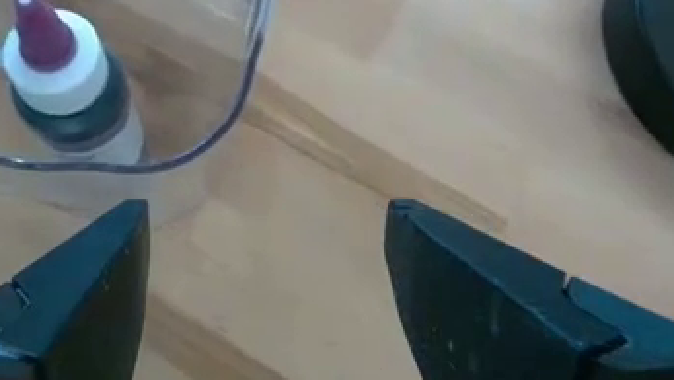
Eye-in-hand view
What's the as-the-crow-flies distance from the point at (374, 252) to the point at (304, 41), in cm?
About 9.8 centimeters, straight-line.
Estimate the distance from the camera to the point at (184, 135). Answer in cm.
Depth: 26.6 centimeters.
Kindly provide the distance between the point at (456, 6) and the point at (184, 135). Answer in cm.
approx 14.1 centimeters
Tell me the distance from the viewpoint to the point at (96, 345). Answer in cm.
About 7.4 centimeters.
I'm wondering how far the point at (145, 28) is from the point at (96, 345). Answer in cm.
approx 23.0 centimeters
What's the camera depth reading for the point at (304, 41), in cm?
Estimated at 28.7 centimeters.
